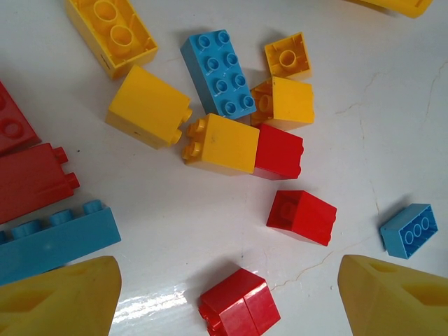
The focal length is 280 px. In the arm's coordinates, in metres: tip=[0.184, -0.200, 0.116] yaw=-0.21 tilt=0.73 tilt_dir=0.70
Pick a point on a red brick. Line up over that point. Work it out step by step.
Red brick: at (238, 307)
Where the gripper would land: (155, 236)
Error right in the picture ≈ 0.045 m
Error up in the picture ≈ -0.045 m
Picture right, in the arm's axes = (cos(yaw), sin(yaw)) = (cos(-0.21), sin(-0.21)) = (0.978, -0.208)
Picture up, in the arm's axes = (-sin(yaw), cos(yaw)) = (0.208, 0.978)
Move = error right × picture right + error up × picture up = 0.045 × (0.978, -0.208) + (-0.045) × (0.208, 0.978) = (0.035, -0.053) m
Goal = tip + move = (0.184, -0.200) + (0.035, -0.053) = (0.219, -0.253) m
Distance to move = √(0.035² + (-0.053)²) = 0.064 m
Lined up to begin with (within 0.02 m)? 0.064 ≥ 0.02, so no
